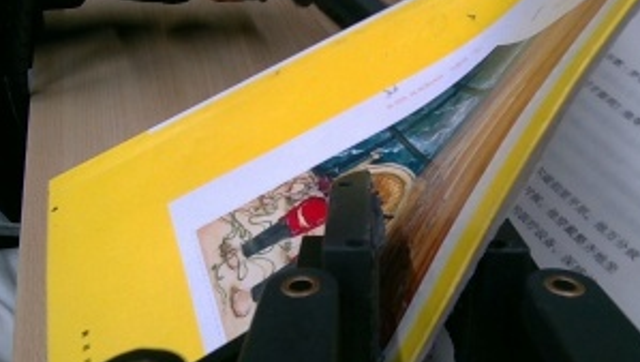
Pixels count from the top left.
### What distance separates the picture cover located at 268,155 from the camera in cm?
14.4 cm

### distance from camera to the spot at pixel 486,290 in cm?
7.4 cm

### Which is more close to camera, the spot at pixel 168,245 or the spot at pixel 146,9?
The spot at pixel 168,245

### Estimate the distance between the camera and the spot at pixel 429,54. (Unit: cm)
15.5 cm

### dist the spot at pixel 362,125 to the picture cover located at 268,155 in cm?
3.0 cm

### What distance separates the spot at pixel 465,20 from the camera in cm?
16.0 cm

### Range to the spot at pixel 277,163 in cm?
14.0 cm

